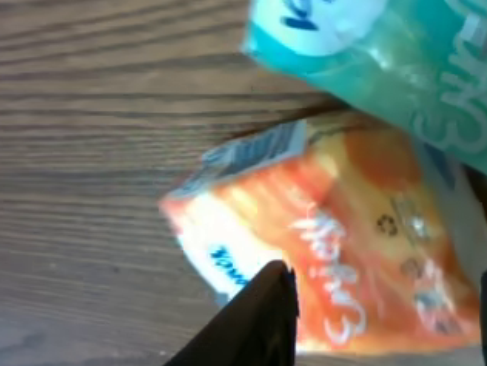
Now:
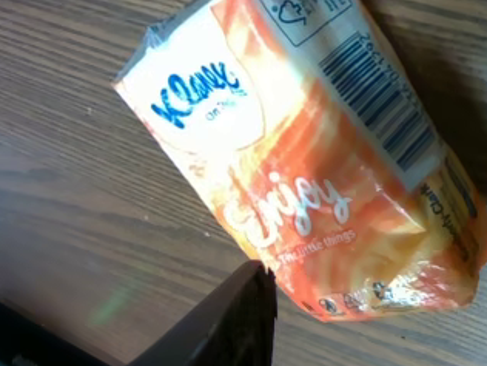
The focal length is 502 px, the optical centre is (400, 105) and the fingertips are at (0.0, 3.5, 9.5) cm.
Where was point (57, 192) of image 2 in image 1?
[47, 353]
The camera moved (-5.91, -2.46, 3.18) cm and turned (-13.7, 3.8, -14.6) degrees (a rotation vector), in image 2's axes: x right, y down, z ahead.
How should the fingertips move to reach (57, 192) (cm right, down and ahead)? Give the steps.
Match in image 1: (47, 353)
Lens distortion: small
With the camera's turn undone = (47, 353) rotated by (13.7, -3.8, 14.6) degrees = (-16, 131)
Shift in x = -16 - 57 = -73 px
Pixels from centre = -16 - 400 = -416 px
Depth = (focal length × move right - pixels from centre × move ahead) / shift = (502 × (-5.91) - (-416) × 3.18) / (-73) = (-2966.82 - (-1322.88)) / (-73) = -1643.94 / (-73) = 22.5 cm
Right of the camera ≈ -15.5 cm
Down from the camera ≈ 3.9 cm
Offset = (right, down, depth) - fingertips = (-15.5, 3.9, 22.5) - (0.0, 3.5, 9.5) = (-15.5, 0.4, 13.0) cm
Is that point where the fingertips would close? no
